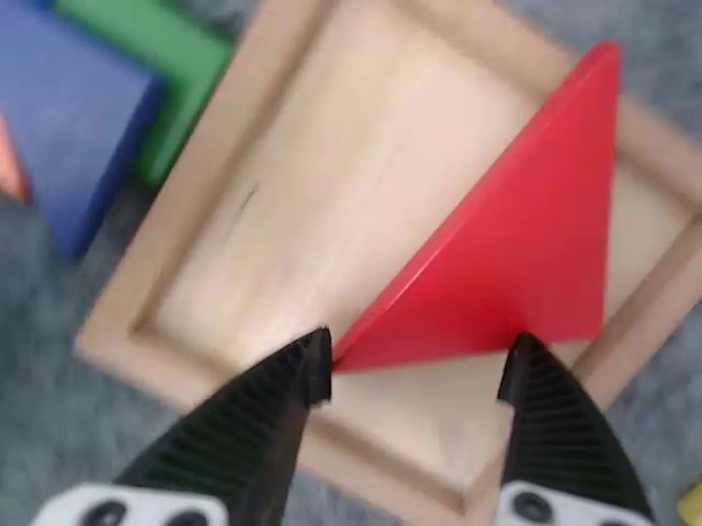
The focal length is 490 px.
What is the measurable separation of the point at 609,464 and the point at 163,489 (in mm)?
73

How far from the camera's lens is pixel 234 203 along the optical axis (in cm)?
14.3

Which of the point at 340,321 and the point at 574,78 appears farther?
the point at 340,321

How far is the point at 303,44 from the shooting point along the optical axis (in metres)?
0.13

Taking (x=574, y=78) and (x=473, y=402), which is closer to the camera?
(x=574, y=78)

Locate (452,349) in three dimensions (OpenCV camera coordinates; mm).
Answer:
(26, 25, 142)

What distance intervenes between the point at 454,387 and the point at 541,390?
0.05 m

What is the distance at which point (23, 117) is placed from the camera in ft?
0.41

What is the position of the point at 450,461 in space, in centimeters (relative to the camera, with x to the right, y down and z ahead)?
(2.9, 6.5, 16.2)

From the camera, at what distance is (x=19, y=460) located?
161mm

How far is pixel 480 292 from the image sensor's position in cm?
13.6

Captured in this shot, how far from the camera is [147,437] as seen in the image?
159 mm

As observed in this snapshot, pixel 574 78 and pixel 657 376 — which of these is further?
pixel 657 376

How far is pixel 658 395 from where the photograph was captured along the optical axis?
0.16 m

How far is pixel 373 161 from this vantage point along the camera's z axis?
14.0cm

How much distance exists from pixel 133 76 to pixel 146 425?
105 mm

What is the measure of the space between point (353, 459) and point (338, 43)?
12.0cm

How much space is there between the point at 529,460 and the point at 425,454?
0.267ft

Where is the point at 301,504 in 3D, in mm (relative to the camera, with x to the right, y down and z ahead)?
(-20, 82, 170)

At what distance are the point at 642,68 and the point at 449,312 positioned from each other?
0.09 metres

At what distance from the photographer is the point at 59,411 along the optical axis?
15.7cm
